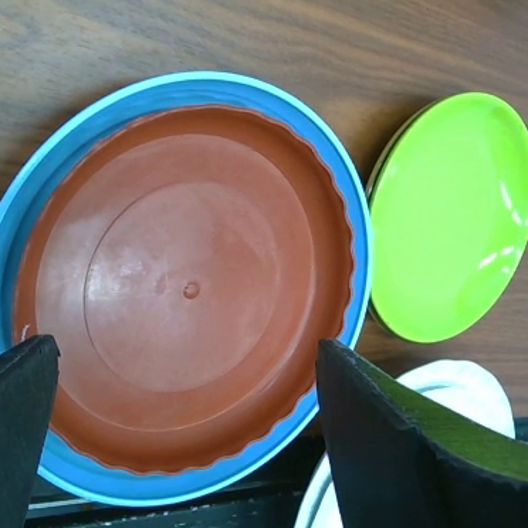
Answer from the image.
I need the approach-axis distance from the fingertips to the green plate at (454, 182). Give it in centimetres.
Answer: About 18.1 centimetres.
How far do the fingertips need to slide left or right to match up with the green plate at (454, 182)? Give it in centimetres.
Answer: Right: 15.7 centimetres.
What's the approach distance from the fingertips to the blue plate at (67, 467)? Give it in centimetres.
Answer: About 0.9 centimetres.
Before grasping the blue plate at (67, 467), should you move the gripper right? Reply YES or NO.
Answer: NO.
